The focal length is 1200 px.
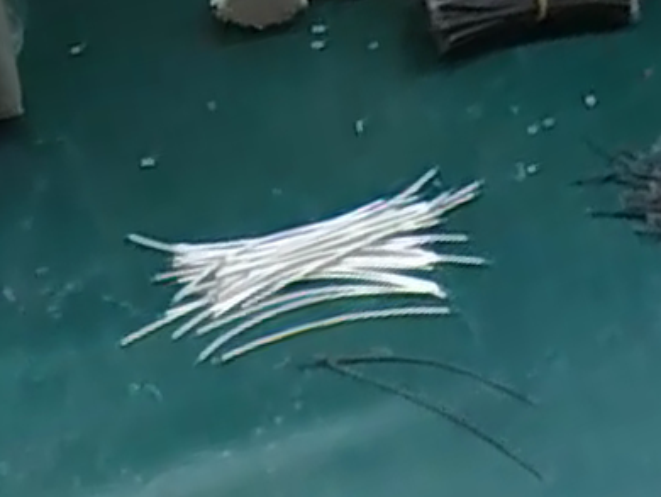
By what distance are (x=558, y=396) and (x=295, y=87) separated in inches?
6.57

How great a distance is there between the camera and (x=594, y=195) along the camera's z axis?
0.46 m

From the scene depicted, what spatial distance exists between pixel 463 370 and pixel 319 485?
65 millimetres

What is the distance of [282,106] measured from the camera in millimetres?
479

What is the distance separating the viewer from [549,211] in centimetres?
45.1

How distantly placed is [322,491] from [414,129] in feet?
0.53

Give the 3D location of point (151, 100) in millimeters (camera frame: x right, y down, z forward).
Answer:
(-71, -59, 477)

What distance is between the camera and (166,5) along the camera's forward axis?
0.52 m

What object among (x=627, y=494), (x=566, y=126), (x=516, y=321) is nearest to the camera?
(x=627, y=494)

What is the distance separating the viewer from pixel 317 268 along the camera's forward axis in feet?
1.39

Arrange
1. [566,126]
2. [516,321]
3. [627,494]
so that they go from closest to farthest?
[627,494]
[516,321]
[566,126]

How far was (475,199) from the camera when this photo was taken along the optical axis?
1.472 ft

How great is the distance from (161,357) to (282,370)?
40 mm

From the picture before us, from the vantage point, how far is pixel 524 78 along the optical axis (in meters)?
0.49

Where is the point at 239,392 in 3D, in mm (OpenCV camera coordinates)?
(-30, 47, 395)

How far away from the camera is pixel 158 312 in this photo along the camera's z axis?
0.41 m

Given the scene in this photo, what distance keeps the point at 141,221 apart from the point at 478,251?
0.12m

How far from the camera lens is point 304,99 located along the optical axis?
48.1 cm

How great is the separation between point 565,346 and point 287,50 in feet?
0.57

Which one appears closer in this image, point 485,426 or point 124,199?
point 485,426

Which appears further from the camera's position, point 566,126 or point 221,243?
point 566,126

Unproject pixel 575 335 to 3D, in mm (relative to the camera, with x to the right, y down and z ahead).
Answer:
(84, 30, 418)

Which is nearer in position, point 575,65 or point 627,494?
point 627,494
